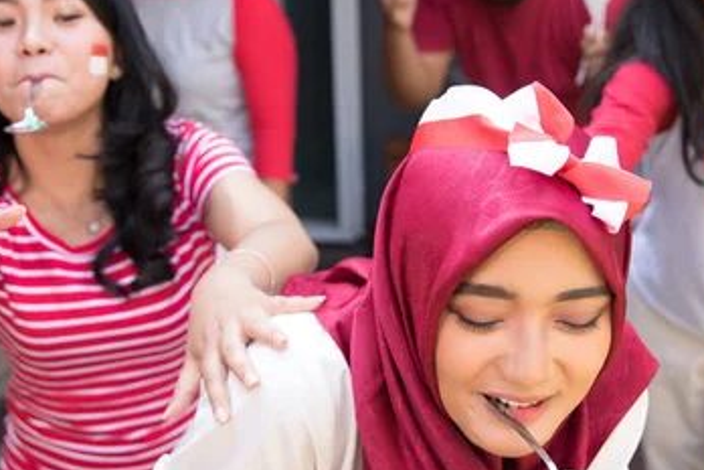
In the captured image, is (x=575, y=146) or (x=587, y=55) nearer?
(x=575, y=146)

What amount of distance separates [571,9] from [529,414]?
2.14 m

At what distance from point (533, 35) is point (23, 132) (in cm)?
166

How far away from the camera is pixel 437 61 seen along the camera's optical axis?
3558 millimetres

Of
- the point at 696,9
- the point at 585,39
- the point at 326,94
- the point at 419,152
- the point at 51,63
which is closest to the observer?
the point at 419,152

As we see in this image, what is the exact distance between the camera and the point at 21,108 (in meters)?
2.06

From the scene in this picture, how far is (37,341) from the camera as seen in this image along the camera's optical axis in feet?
6.59

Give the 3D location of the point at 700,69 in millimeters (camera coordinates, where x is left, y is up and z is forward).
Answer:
(-652, 308, 2488)

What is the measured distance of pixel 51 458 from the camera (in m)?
2.14

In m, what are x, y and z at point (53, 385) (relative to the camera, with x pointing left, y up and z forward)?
(0.47, -0.24, 2.09)

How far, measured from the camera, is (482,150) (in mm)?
1375

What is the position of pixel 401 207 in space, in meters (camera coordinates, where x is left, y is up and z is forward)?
(-0.05, 0.03, 1.40)

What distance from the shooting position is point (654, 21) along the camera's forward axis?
8.31 feet

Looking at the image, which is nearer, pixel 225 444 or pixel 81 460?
pixel 225 444

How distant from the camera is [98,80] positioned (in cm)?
210

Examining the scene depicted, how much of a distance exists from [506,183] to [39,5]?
3.35 feet

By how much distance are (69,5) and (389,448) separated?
1011mm

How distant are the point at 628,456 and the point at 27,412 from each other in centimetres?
106

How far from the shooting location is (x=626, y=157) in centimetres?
227

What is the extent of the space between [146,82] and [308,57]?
528cm

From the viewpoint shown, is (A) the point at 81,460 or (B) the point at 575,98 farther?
(B) the point at 575,98

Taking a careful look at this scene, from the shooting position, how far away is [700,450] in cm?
285

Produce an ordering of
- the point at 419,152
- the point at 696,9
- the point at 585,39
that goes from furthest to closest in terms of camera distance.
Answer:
the point at 585,39 > the point at 696,9 > the point at 419,152
